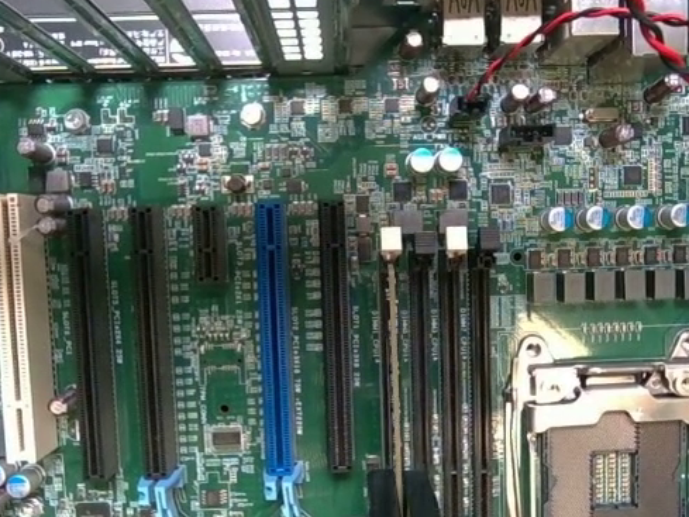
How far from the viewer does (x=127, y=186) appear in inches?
7.43

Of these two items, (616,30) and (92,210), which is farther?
(92,210)

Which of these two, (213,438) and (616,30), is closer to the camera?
(616,30)

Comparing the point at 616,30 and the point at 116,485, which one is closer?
the point at 616,30

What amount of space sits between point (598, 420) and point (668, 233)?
7.0cm

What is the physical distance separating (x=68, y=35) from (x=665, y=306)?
0.733 feet

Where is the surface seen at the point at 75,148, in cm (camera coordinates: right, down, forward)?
(-9.0, -3.7, 18.8)

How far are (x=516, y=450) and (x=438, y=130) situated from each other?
11.3 cm

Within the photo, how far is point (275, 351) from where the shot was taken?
18.3 cm

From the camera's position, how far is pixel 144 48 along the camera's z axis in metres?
0.19

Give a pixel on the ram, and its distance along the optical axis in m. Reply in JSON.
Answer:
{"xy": [392, 357], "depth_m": 0.187}

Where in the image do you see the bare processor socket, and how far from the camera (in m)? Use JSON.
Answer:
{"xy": [612, 475], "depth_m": 0.189}

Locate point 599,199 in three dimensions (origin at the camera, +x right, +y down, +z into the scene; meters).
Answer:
(0.088, -0.020, 0.189)

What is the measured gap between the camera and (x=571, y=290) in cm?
18.5

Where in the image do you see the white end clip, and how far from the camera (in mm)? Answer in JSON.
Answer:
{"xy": [392, 238], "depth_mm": 171}

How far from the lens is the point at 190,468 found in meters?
0.19

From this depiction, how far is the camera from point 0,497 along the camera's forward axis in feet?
0.60

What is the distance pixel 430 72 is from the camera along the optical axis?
188mm

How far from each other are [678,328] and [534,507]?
8.1cm

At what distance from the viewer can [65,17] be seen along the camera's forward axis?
18.8cm
